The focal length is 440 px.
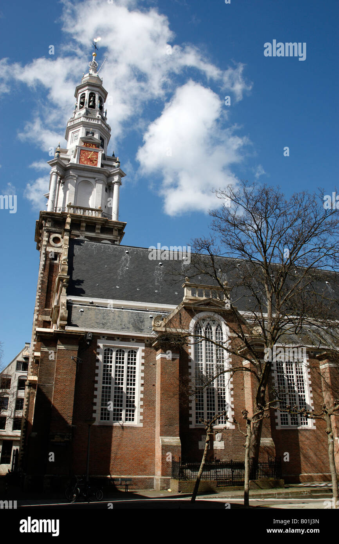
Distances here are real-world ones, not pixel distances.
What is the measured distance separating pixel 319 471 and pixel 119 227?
86.0ft

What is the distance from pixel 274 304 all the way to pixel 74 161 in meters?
27.4

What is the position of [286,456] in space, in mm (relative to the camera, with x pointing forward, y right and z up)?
(26578, 7028, -11041)

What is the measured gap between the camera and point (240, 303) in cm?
3319

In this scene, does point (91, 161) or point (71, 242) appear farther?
point (91, 161)

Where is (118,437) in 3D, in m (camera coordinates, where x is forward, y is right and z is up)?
(24.50, -2.84, -9.14)

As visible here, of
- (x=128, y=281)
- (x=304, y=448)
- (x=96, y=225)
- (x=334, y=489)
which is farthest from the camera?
(x=96, y=225)

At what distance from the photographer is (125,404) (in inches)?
1001

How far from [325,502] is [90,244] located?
2444 cm

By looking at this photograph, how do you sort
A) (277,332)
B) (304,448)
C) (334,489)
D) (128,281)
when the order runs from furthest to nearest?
(128,281) → (304,448) → (277,332) → (334,489)

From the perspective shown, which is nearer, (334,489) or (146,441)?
(334,489)

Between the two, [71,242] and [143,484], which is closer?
[143,484]

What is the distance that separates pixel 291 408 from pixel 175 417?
246 inches

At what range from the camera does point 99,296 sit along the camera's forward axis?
30609 mm

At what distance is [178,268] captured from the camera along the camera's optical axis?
3566 cm

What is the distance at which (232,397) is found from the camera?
26.8m

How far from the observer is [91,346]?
25.9 metres

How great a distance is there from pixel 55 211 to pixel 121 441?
2414 cm

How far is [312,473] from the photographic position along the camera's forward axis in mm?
26719

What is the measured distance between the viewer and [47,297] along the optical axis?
117ft

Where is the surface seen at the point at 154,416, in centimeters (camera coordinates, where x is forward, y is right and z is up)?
(2556, -89, -834)

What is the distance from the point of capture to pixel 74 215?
132ft

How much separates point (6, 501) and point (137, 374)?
10067 mm
